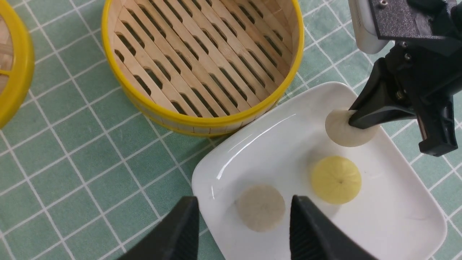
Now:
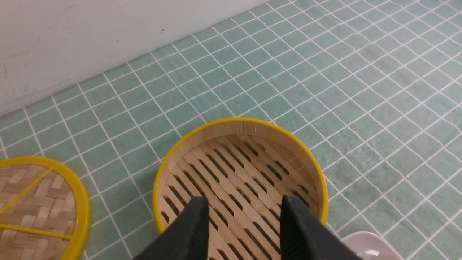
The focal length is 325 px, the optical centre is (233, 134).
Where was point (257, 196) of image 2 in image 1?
[225, 40]
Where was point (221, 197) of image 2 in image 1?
[184, 38]
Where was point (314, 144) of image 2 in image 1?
out of view
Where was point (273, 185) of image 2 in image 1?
[244, 28]
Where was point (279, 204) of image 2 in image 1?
[249, 50]
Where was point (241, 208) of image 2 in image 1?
[207, 52]
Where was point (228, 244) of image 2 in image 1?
[191, 88]
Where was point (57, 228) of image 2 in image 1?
out of view
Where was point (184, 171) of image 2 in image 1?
[140, 5]
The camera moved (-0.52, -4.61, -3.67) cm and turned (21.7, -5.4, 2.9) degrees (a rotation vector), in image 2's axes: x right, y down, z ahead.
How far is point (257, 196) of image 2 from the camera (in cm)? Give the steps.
In image 1: (225, 40)
Lens distortion: small
Corrected for the turn = (225, 40) rotated by (-21.7, 5.4, -2.9) degrees = (254, 165)
Disparity in y = 165 - 196 = -31 px
Pixels from centre = 165 - 134 = 31 px
Depth = (focal length * move down - pixels from centre * move ahead) / disparity = (325 * (-4.61) - 31 * (-3.67)) / (-31) = (-1498.25 - (-113.77)) / (-31) = -1384.48 / (-31) = 44.7 cm
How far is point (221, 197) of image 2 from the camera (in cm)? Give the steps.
In image 1: (184, 38)
Lens distortion: small
Corrected for the turn = (184, 38) rotated by (-21.7, 5.4, -2.9) degrees = (215, 166)
Disparity in y = 166 - 197 = -31 px
Pixels from centre = 166 - 134 = 32 px
Depth = (focal length * move down - pixels from centre * move ahead) / disparity = (325 * (-4.61) - 32 * (-3.67)) / (-31) = (-1498.25 - (-117.44)) / (-31) = -1380.81 / (-31) = 44.5 cm
